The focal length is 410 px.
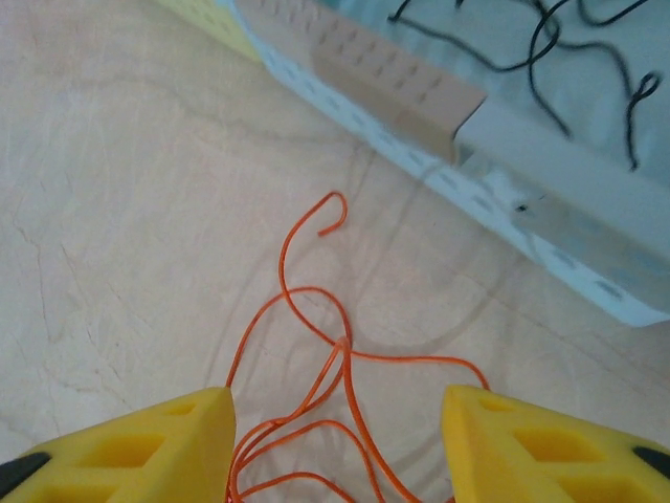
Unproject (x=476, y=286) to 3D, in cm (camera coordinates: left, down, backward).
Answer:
(-5.4, 1.2, -15.0)

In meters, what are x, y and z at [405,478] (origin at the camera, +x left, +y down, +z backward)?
(-0.025, 0.075, -0.137)

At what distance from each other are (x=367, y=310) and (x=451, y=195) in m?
0.054

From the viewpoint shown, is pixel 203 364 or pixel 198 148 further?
pixel 198 148

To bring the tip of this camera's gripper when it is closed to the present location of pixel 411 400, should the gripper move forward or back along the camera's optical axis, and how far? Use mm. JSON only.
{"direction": "forward", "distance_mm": 51}

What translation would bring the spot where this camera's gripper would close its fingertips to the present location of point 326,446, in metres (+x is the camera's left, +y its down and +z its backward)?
(0.003, 0.035, -0.056)

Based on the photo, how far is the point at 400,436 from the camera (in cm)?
14.2

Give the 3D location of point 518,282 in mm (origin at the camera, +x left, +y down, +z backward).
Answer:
(-67, 10, -146)

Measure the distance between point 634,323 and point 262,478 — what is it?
0.136 m

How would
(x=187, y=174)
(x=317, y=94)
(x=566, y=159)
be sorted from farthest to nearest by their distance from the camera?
(x=187, y=174) > (x=317, y=94) > (x=566, y=159)

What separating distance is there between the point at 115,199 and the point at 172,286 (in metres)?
0.071

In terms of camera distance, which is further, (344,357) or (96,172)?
(96,172)

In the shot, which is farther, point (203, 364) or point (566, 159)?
point (203, 364)

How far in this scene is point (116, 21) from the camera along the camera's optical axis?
0.935 ft

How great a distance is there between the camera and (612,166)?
68 mm

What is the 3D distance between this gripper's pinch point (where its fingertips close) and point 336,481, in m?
0.068

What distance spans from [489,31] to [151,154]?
0.596 ft

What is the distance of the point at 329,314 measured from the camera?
0.164 m

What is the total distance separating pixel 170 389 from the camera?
176mm

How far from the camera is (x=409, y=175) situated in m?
0.173

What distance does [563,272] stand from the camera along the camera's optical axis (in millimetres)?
130

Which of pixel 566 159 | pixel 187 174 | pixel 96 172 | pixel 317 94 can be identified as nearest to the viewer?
pixel 566 159

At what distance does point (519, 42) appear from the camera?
173mm

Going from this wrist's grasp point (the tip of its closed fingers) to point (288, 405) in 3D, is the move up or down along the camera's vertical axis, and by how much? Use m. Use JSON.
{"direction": "down", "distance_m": 0.023}

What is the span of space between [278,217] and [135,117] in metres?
0.126

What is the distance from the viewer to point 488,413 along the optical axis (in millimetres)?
76

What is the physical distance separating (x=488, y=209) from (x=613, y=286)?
0.041 metres
